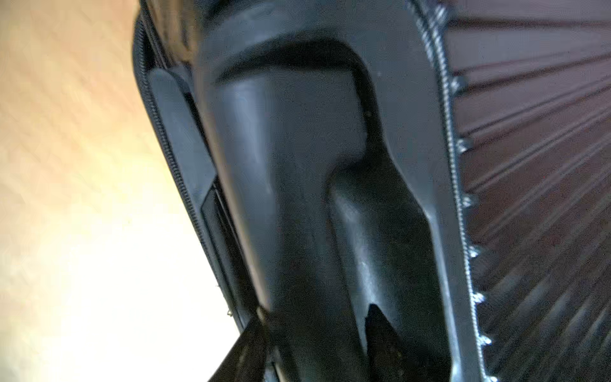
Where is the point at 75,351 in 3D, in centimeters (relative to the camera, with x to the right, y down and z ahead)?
(-18.2, 11.8, 16.7)

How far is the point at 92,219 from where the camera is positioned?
175 millimetres

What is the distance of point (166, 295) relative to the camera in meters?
0.196

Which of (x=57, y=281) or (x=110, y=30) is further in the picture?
(x=110, y=30)

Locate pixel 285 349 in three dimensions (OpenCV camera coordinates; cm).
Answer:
(-0.6, 4.2, 6.1)

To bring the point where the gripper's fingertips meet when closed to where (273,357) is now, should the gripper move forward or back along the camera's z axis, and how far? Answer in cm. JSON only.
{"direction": "back", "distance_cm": 2.7}

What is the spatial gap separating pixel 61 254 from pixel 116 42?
172 mm

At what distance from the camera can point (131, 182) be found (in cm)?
18.8

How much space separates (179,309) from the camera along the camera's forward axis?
20.1cm

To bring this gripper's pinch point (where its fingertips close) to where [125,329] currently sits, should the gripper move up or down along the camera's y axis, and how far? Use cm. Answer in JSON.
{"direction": "down", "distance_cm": 6.1}

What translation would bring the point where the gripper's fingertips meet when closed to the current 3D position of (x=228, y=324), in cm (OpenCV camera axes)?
(-8.3, 7.9, 12.6)

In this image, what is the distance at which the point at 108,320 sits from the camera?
0.177 metres

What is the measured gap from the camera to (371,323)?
7.8 cm

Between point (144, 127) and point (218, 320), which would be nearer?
point (144, 127)

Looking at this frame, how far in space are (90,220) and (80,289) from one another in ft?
0.167

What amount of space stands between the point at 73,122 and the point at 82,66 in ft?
0.146

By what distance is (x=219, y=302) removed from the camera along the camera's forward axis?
218 millimetres

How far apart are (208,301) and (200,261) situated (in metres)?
0.039

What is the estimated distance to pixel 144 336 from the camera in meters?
0.188

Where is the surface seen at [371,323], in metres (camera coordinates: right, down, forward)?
(0.023, 0.045, 0.078)

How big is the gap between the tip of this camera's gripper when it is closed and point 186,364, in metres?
0.188

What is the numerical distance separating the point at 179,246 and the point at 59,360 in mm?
106

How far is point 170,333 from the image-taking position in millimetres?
197

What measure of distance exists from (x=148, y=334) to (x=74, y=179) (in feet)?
0.448
